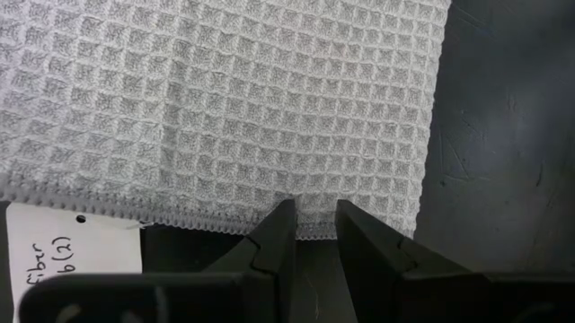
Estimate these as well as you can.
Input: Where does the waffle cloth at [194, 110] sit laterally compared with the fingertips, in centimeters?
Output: It's 4.2 cm left.
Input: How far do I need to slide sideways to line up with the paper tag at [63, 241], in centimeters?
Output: That's 8.0 cm left.
